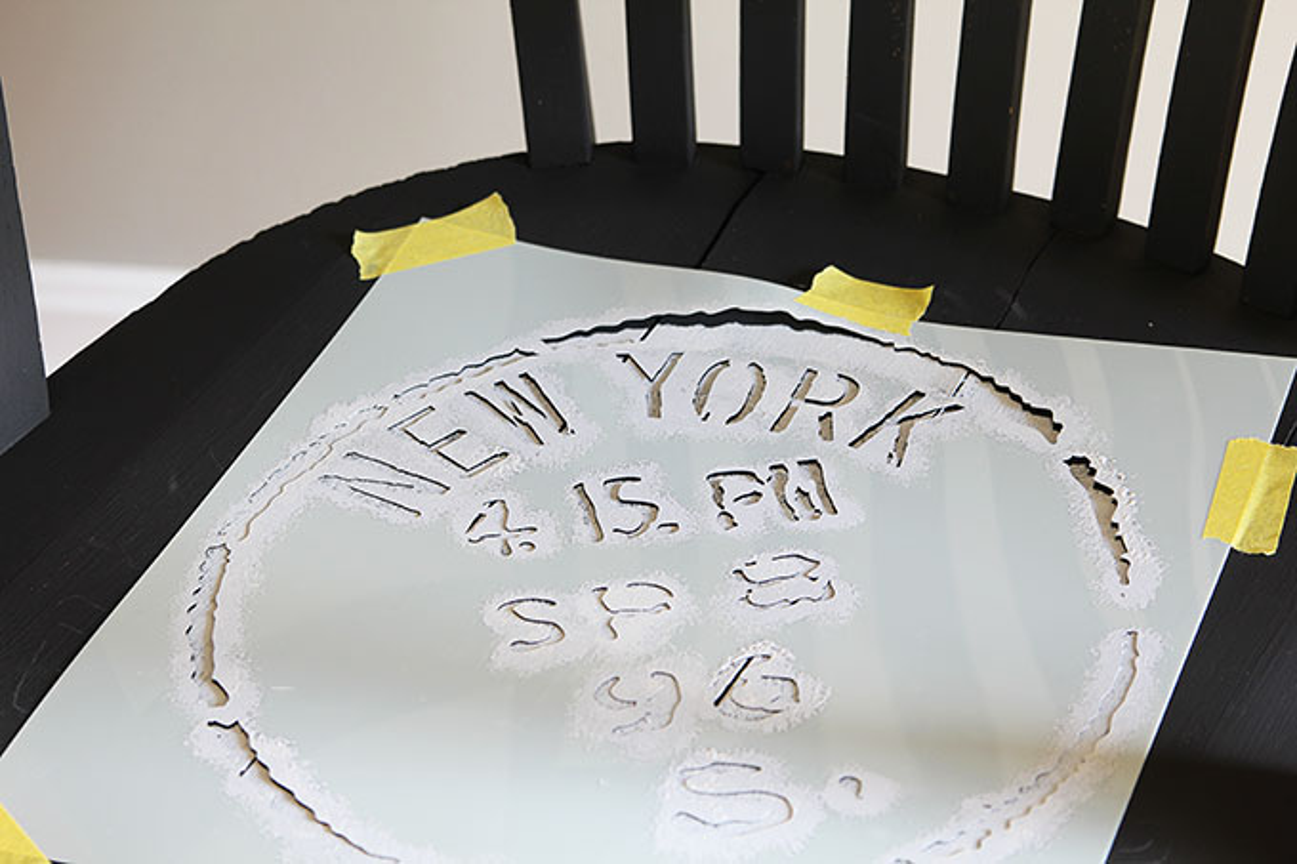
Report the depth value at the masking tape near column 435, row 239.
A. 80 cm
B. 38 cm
A. 80 cm

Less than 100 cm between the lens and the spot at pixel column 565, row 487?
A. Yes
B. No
A. Yes

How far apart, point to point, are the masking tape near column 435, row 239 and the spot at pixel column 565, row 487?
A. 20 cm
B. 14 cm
B. 14 cm

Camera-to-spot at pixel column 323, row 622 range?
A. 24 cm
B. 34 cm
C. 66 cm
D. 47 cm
C. 66 cm

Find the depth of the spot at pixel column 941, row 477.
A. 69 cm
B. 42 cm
A. 69 cm

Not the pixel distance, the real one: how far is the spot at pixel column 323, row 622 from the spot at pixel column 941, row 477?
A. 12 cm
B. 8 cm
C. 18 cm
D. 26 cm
C. 18 cm

